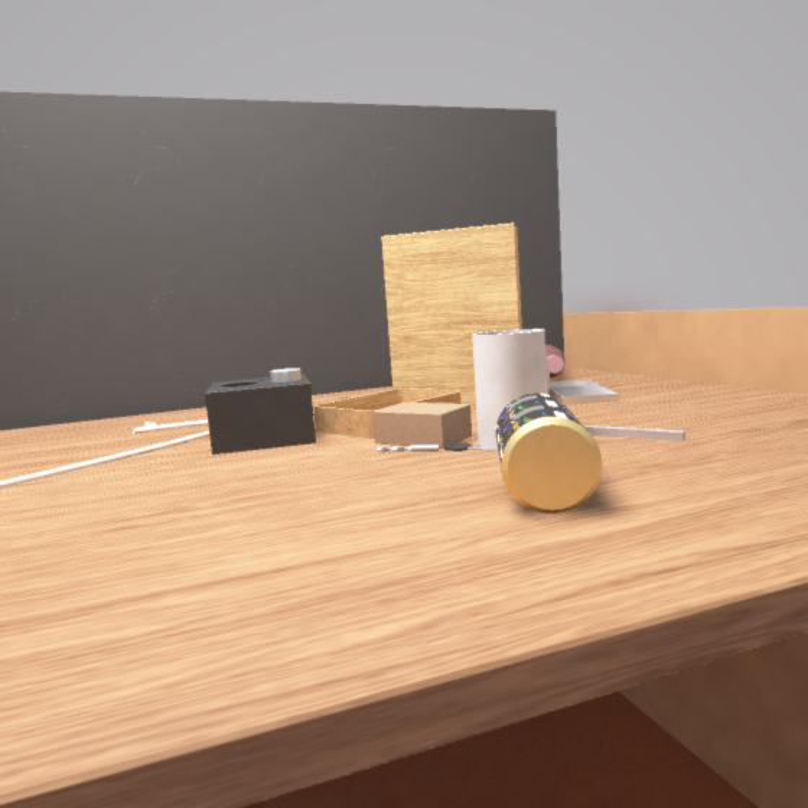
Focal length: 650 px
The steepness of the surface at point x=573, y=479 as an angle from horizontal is 90°.
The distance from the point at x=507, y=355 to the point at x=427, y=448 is 12.0 centimeters.
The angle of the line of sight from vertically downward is 81°.
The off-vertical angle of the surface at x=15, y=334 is 0°.
